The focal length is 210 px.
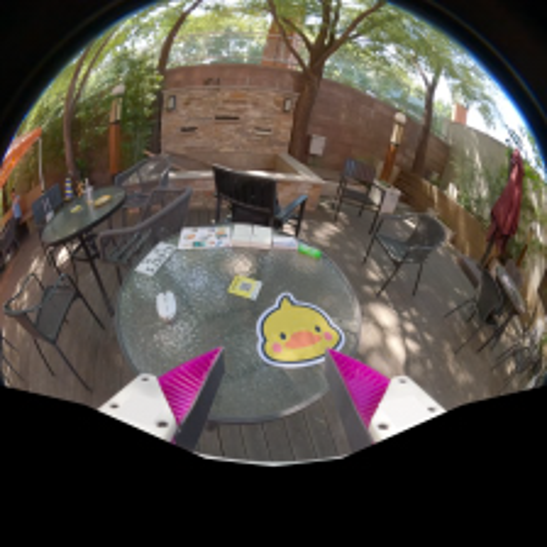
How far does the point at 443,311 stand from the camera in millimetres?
1763

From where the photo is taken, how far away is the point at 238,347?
50.5 cm

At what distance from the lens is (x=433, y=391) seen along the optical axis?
1070mm

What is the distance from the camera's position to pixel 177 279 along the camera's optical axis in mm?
641

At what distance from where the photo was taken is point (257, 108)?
10.407 feet

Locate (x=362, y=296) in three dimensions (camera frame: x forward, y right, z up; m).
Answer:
(1.783, 0.790, -0.212)

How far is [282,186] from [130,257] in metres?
2.08

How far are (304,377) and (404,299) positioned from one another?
182.8 centimetres

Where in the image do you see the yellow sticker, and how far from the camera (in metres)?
(296, 333), 0.561 metres

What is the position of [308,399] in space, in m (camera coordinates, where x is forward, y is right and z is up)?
(0.423, 0.080, -0.289)

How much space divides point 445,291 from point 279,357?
8.719 feet

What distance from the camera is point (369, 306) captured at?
1.70 m

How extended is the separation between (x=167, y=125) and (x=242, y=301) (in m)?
4.21

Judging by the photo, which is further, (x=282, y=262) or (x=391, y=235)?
(x=391, y=235)

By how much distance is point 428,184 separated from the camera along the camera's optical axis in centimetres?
370.6

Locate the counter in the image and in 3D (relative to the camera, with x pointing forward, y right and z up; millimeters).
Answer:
(184,318), at (539, -244, -125)

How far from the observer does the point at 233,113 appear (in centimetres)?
314.8

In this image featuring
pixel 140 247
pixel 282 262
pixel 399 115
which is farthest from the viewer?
pixel 399 115

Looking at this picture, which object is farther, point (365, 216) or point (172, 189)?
point (365, 216)

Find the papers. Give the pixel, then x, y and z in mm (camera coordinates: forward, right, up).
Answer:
[216, 240], at (822, -229, 128)
